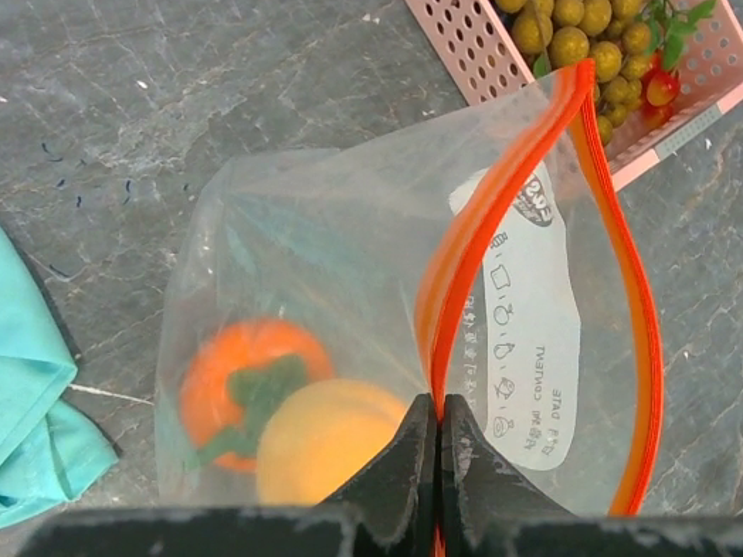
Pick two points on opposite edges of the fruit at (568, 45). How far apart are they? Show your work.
True size ≈ 2.7 cm
Endpoints: (549, 51), (587, 40)
Apparent size = √((587 - 549)² + (51 - 40)²) = 40 px
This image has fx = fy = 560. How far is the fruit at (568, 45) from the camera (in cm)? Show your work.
Distance from the camera = focal length · true size / apparent size = 560 · 2.7 / 40 = 37.8 cm
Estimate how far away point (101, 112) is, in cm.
32.7
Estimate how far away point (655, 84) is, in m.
0.442
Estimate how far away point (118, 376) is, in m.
0.319
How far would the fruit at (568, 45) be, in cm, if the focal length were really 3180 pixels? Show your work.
Distance from the camera = focal length · true size / apparent size = 3180 · 2.7 / 40 = 214.7 cm
